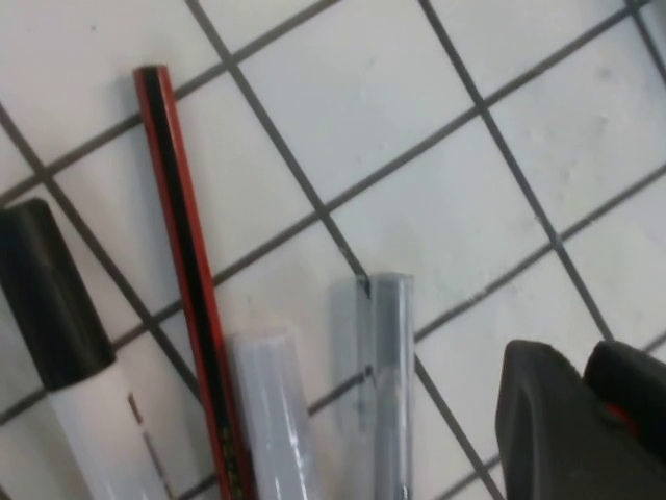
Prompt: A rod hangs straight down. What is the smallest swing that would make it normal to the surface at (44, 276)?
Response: 15 degrees

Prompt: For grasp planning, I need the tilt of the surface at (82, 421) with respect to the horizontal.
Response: 14 degrees

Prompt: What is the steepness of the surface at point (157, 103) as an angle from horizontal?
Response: 1 degree

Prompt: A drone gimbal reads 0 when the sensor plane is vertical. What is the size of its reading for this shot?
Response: 78 degrees

